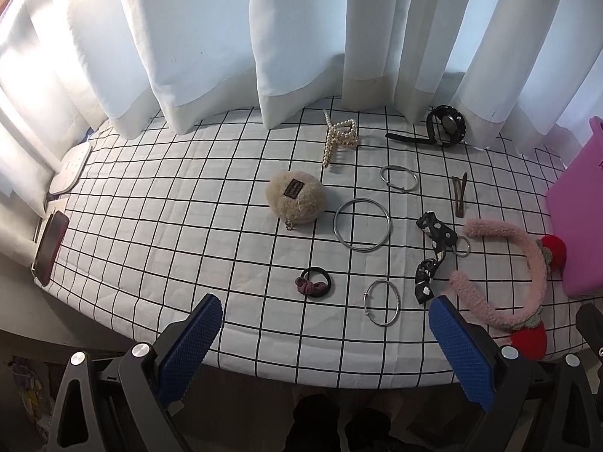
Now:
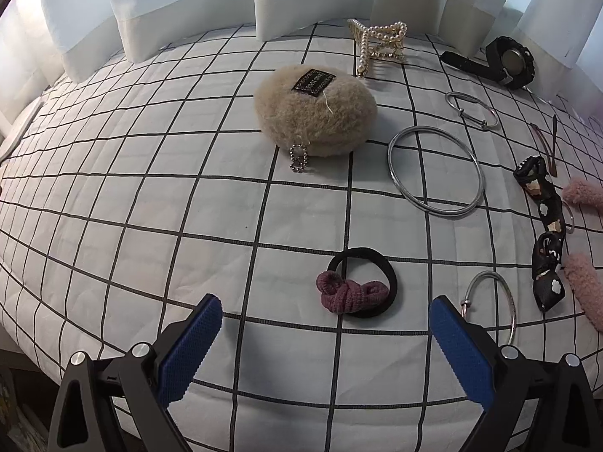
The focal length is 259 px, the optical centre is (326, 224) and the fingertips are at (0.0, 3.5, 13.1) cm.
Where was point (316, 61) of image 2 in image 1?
[300, 153]
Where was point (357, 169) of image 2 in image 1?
[318, 228]
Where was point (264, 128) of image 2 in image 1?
[271, 209]
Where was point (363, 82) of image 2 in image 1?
[327, 167]
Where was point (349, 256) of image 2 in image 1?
[311, 270]
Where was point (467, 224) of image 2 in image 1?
[374, 255]
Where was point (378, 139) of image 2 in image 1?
[330, 209]
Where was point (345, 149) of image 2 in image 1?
[311, 219]
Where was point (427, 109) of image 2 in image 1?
[364, 184]
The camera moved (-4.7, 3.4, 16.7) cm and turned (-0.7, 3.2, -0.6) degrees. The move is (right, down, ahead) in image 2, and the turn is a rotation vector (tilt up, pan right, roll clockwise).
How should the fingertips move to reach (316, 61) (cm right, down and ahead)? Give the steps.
Same point in image 1: (300, 153)
Lens distortion: too large to triangulate
Depth by eye ≈ 20.0 cm
Right of the camera ≈ -0.8 cm
Down from the camera ≈ -14.8 cm
Offset = (right, down, depth) − fingertips = (-0.8, -14.8, 20.0) − (0.0, 3.5, 13.1) = (-0.8, -18.3, 6.9) cm
Between the fingers? no
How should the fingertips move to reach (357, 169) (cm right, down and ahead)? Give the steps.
Same point in image 1: (318, 228)
Lens distortion: small
With the camera's turn undone = (318, 228) rotated by (0.7, -3.2, 0.6) degrees = (303, 225)
Parallax in y = 225 − 169 = 56 px
Pixels from centre = 225 − 224 = 1 px
Depth = (focal length × move down − pixels from centre × move ahead) / parallax = (259 × 3.4 − 1 × 16.7) / 56 = (880.6 − 16.7) / 56 = 863.9 / 56 = 15.4 cm
Right of the camera = (x − centre x) × depth / focal length = (357 − 326) × 15.4 / 259 = 1.8 cm
Down from the camera = (y − centre y) × depth / focal length = (169 − 224) × 15.4 / 259 = -3.3 cm
Offset = (right, down, depth) − fingertips = (1.8, -3.3, 15.4) − (0.0, 3.5, 13.1) = (1.8, -6.8, 2.3) cm
Between the fingers? no
